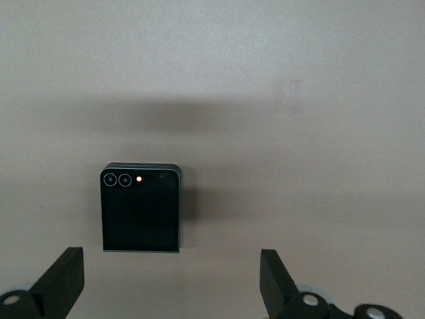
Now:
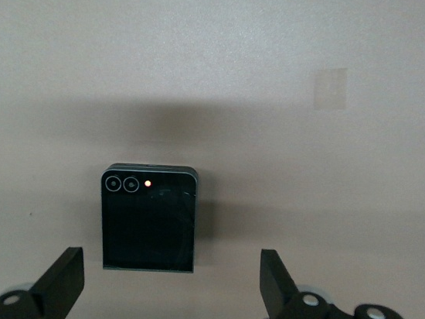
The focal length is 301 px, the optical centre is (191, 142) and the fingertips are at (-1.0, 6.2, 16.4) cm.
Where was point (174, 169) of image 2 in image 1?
[160, 166]
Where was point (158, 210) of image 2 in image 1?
[148, 201]
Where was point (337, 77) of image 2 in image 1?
[294, 87]
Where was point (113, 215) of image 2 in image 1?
[111, 206]
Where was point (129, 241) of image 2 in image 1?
[125, 227]
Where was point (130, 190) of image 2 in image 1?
[124, 184]
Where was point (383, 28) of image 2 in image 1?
[332, 46]
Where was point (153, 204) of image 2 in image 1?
[144, 196]
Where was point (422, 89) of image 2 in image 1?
[365, 96]
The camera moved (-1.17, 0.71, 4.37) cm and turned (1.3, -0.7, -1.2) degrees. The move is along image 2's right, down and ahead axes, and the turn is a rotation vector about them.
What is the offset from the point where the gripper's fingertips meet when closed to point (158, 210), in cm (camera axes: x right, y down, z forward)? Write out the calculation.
Match in image 1: (148, 201)
Lens distortion: small
With the camera's turn undone = (148, 201) rotated by (-1.3, 0.7, 1.2) degrees = (150, 207)
Shift in x = 150 - 158 = -8 px, too small to triangulate
Depth by eye ≈ 22.3 cm
Right of the camera = (x - centre x) * depth / focal length = (158 - 191) * 22.3 / 301 = -2.4 cm
Down from the camera = (y - centre y) * depth / focal length = (210 - 142) * 22.3 / 301 = 5.0 cm
Offset = (right, down, depth) - fingertips = (-2.4, 5.0, 22.3) - (-1.0, 6.2, 16.4) = (-1.4, -1.2, 5.9) cm
If I closed now, would that point be between the fingertips? no
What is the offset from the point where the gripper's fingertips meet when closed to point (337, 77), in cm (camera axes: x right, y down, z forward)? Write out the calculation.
Match in image 1: (294, 87)
Lens distortion: small
With the camera's turn undone = (294, 87) rotated by (-1.3, 0.7, 1.2) degrees = (299, 96)
Shift in x = 299 - 337 = -38 px
Pixels from centre = 299 - 191 = 108 px
Depth = (focal length * move right - pixels from centre * move ahead) / shift = (301 * (-1.17) - 108 * 4.37) / (-38) = (-352.17 - 471.96) / (-38) = -824.13 / (-38) = 21.7 cm
Right of the camera = (x - centre x) * depth / focal length = (337 - 191) * 21.7 / 301 = 10.5 cm
Down from the camera = (y - centre y) * depth / focal length = (77 - 142) * 21.7 / 301 = -4.7 cm
Offset = (right, down, depth) - fingertips = (10.5, -4.7, 21.7) - (-1.0, 6.2, 16.4) = (11.5, -10.9, 5.3) cm
If I closed now, would that point be between the fingertips? no
